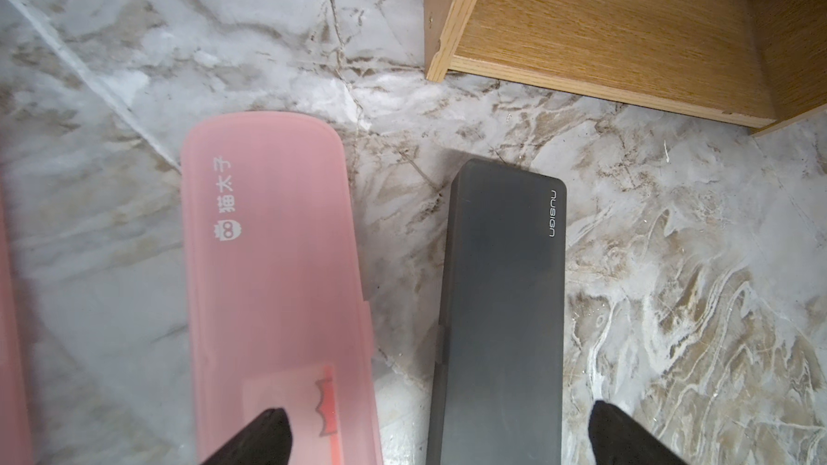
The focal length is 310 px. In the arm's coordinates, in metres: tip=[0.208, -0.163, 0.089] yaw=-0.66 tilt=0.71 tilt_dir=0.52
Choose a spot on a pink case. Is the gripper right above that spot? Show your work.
Pink case: pixel (274, 269)
Going straight down, the gripper lands at: (394, 370)
Error right in the picture ≈ -0.061 m
Error up in the picture ≈ 0.049 m
Picture right, in the arm's axes = (cos(yaw), sin(yaw)) = (cos(-0.66), sin(-0.66)) = (0.790, -0.613)
Picture up, in the arm's axes = (-sin(yaw), cos(yaw)) = (0.613, 0.790)
Move = error right × picture right + error up × picture up = -0.061 × (0.790, -0.613) + 0.049 × (0.613, 0.790) = (-0.018, 0.076) m
Target = tip + move = (0.208, -0.163) + (-0.018, 0.076) = (0.190, -0.087) m
Distance to move = √((-0.018)² + 0.076²) = 0.078 m
Lined up (within 0.02 m)? 0.078 ≥ 0.02, so no
